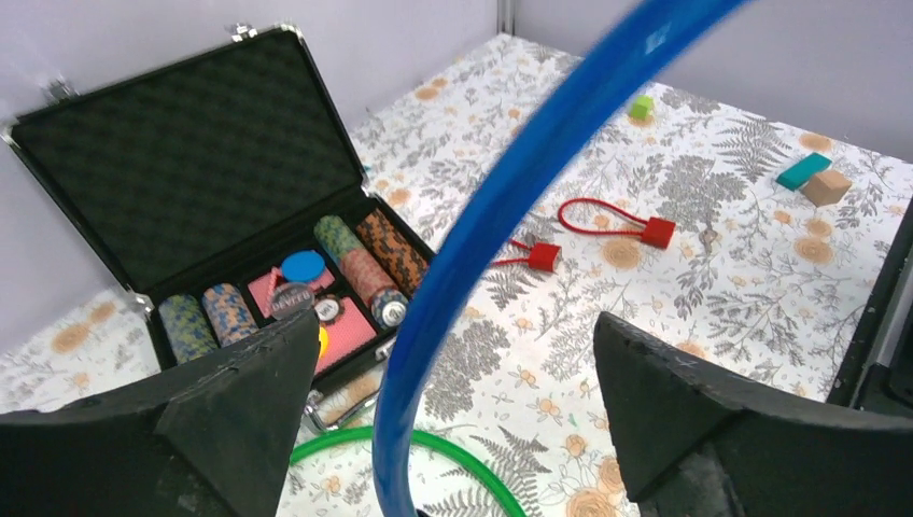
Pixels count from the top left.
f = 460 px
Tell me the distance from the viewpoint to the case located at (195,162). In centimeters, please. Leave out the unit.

51.0

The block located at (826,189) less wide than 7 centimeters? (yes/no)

yes

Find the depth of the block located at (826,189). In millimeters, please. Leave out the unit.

562

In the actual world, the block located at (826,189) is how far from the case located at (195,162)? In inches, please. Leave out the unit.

29.4

